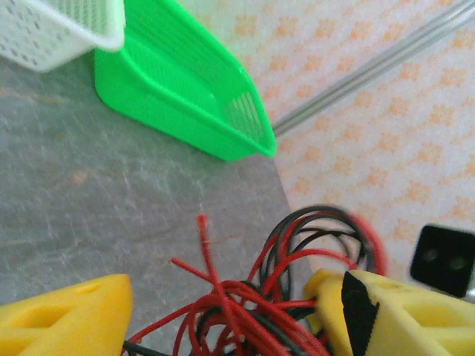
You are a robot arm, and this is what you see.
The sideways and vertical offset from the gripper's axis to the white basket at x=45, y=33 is 182 mm to the left and 76 mm up.
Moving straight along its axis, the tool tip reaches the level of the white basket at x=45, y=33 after 232 mm.
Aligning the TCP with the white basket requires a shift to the left.
